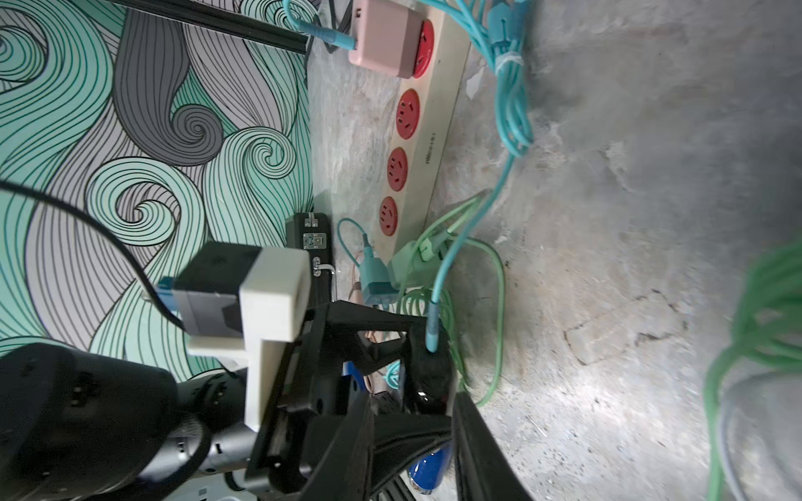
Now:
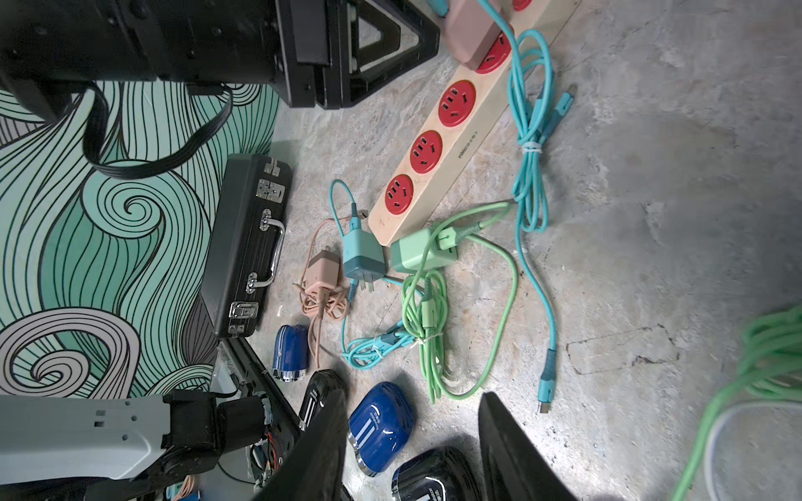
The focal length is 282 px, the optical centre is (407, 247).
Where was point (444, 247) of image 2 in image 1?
[426, 258]
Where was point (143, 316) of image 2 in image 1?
hidden
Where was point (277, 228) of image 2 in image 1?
[328, 270]
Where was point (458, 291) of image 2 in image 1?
[460, 295]
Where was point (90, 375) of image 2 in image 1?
hidden
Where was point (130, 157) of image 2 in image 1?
hidden
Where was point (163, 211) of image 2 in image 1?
hidden
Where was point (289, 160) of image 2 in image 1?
[325, 209]
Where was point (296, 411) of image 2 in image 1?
hidden
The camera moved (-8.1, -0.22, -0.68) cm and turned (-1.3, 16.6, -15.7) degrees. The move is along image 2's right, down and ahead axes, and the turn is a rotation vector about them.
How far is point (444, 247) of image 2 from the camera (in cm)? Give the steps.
Match in image 1: (426, 258)
Lens distortion: small
With the camera's turn undone = (426, 258) rotated by (1.3, -16.6, 15.7) degrees = (341, 245)
Disparity in x = 341 − 444 = -103 px
Pixels from centre = 341 − 407 = -66 px
Depth = (focal length × move right − pixels from centre × move ahead) / disparity = (282 × (-8.1) − (-66) × (-0.68)) / (-103) = (-2284.2 − 44.88) / (-103) = -2329.08 / (-103) = 22.6 cm
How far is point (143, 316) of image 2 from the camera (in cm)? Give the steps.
Match in image 1: hidden, so can't triangulate
Estimated depth ≈ 56.2 cm
